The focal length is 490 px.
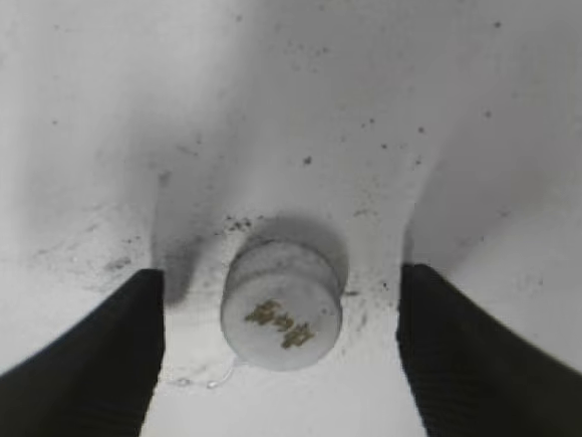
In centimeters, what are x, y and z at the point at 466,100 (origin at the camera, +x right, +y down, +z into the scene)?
(3.6, -2.4, 10.1)

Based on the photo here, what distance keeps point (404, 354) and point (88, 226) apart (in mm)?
80

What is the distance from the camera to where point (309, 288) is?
0.11 meters

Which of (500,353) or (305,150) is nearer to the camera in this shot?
(500,353)

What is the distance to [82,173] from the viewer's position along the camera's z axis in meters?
0.11

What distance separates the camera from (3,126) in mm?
105

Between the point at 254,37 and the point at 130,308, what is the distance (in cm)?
5.9

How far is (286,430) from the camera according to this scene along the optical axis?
0.14 metres

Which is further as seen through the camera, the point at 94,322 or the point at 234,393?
the point at 234,393

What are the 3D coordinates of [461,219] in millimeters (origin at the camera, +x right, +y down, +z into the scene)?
(39, 0, 113)

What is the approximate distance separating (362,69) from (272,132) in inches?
0.89

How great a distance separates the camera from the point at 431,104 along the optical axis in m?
0.10

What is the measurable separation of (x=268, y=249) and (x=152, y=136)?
0.04m

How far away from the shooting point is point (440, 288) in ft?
0.34

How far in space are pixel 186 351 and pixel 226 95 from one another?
0.07m

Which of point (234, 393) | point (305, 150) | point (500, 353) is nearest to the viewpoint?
point (500, 353)

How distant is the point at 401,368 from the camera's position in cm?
13.2

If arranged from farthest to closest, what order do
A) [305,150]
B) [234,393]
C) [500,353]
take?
[234,393] > [305,150] > [500,353]

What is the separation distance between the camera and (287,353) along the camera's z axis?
0.12 m

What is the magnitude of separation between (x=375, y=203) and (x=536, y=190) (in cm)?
3.5

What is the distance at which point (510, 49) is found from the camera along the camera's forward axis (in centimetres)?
9.6

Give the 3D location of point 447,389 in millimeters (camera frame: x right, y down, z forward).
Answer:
(29, 32, 94)
